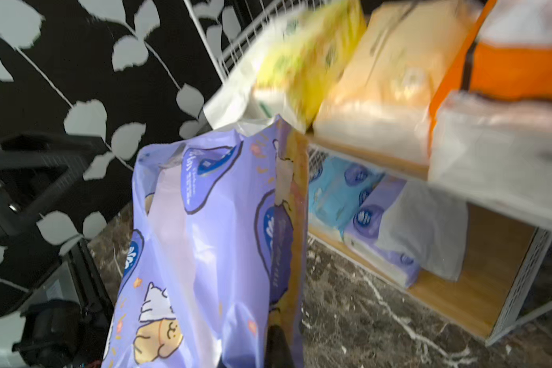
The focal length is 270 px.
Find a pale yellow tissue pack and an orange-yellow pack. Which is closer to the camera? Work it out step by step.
Pale yellow tissue pack: at (372, 114), depth ≈ 18.6 cm
Orange-yellow pack: at (515, 73), depth ≈ 12.4 cm
Depths: 12.4 < 18.6
Answer: orange-yellow pack
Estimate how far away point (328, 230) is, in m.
0.41
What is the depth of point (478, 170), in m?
0.15
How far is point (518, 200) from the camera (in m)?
0.14
